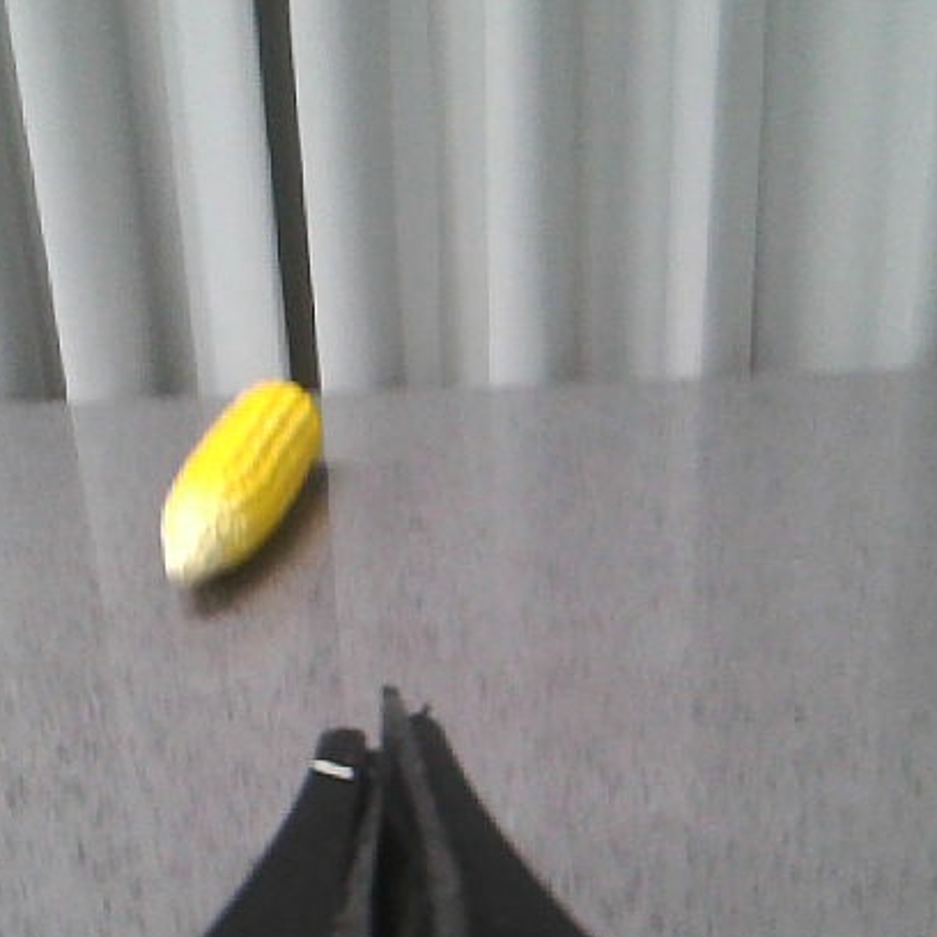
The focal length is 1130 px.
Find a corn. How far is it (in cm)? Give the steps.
Pixel: (237, 483)
Opposite edges: (193, 453), (283, 517)
Apparent size = √((283 − 193)² + (517 − 453)²) = 110 px
Physical size ≈ 4.7 cm
Distance = focal length × physical size / apparent size = 1130 × 4.7 / 110 = 48.3 cm
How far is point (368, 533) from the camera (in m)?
0.50
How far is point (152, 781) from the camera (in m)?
0.33
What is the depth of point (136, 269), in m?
0.76
